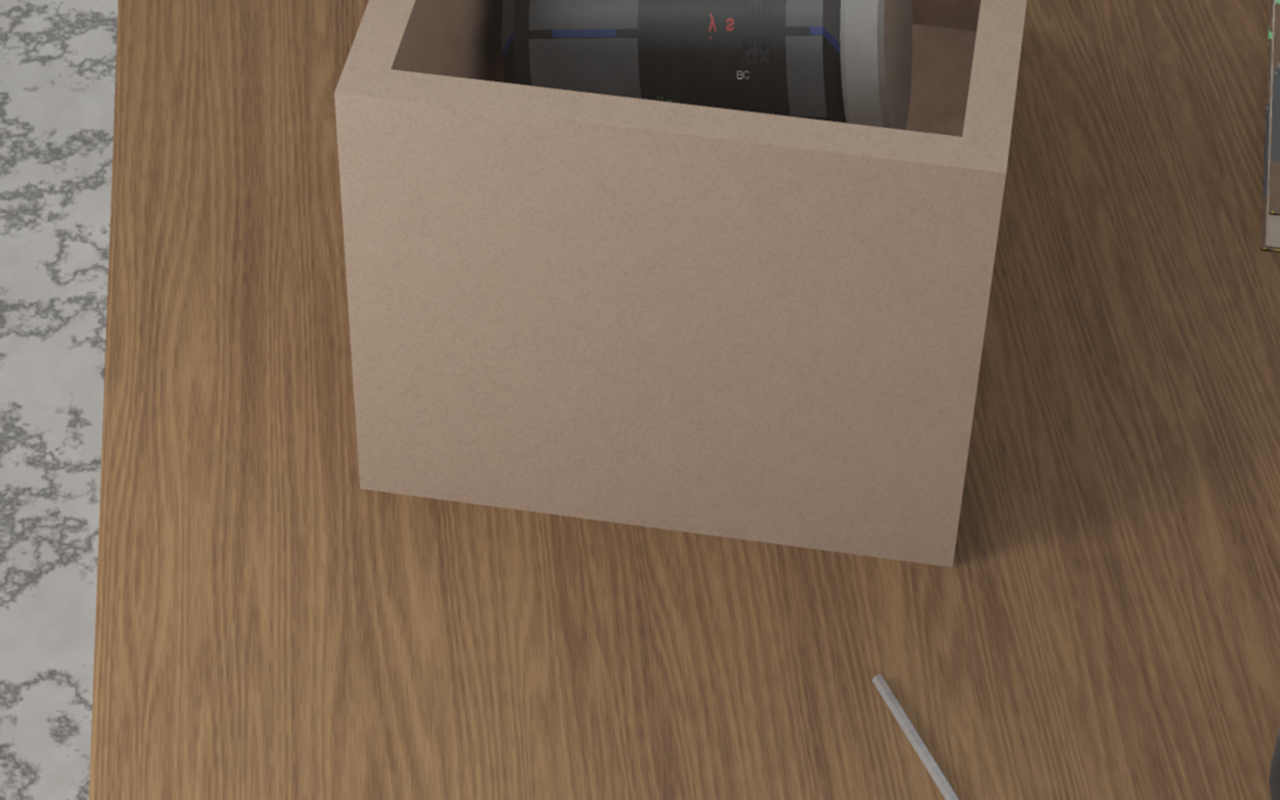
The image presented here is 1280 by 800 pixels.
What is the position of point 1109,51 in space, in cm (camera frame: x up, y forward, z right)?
(13.8, 119.9, 18.6)

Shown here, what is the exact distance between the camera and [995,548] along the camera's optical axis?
3.303ft

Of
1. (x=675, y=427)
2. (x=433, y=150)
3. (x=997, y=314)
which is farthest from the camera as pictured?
(x=997, y=314)

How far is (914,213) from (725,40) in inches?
6.04

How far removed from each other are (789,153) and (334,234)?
27.2 cm

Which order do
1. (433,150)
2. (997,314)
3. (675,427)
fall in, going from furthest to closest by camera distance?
(997,314) > (675,427) > (433,150)

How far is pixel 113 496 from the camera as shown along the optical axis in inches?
39.99

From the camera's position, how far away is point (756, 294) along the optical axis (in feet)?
3.05

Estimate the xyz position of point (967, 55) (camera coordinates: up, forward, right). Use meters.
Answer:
(0.135, 1.191, 0.129)

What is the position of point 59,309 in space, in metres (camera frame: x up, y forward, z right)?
(0.059, 1.983, -0.380)

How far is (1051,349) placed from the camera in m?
1.08

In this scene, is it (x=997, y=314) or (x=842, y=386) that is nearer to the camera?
(x=842, y=386)

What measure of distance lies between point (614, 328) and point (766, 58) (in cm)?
12.9

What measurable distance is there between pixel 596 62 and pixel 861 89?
0.09 metres

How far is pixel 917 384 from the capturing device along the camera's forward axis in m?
0.94

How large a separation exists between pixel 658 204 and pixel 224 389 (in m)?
0.21

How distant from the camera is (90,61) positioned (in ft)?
7.12

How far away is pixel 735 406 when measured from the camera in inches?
37.99

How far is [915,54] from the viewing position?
3.905ft

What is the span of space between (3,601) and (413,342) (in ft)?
2.95

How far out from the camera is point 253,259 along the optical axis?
110.2cm

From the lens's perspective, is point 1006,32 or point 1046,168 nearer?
point 1006,32
